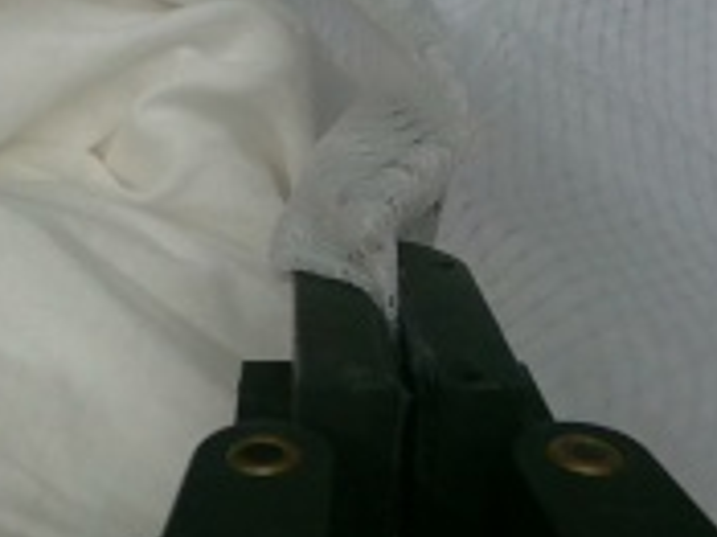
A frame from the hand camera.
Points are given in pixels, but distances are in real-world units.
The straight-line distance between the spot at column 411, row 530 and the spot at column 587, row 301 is 15.6 centimetres.
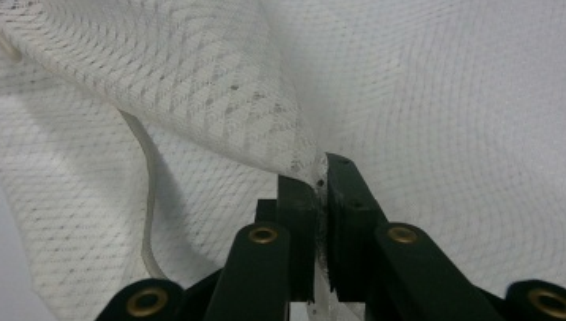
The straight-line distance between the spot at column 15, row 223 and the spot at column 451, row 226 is 24.4 centimetres.
